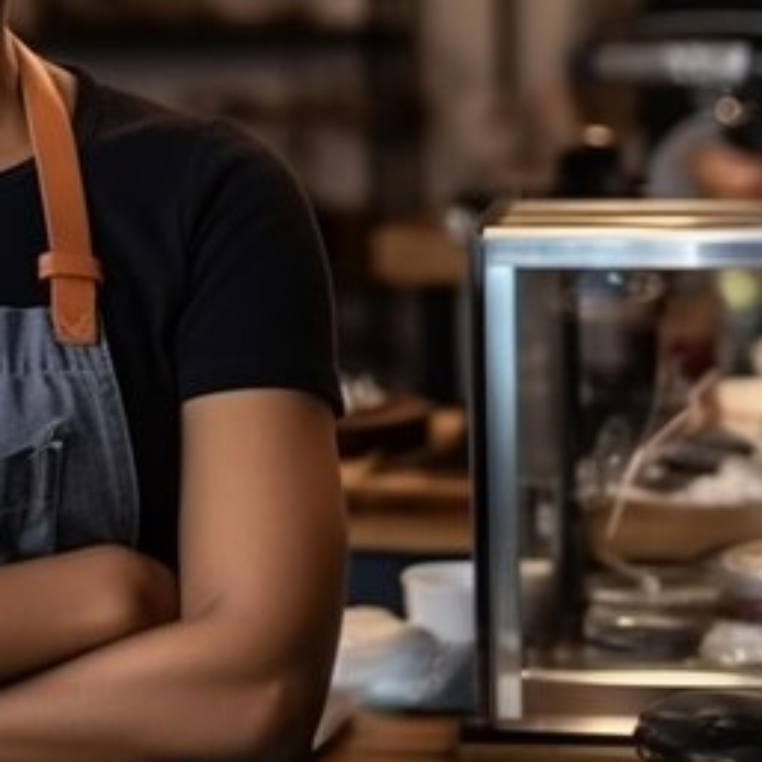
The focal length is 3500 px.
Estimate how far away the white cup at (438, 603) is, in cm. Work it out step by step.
Endpoints: (453, 559), (453, 648)
True span ≈ 7.6 cm
Apparent span = 648 - 559 = 89 px
Depth = focal length · true span / apparent span = 3500 · 7.6 / 89 = 298.9 cm
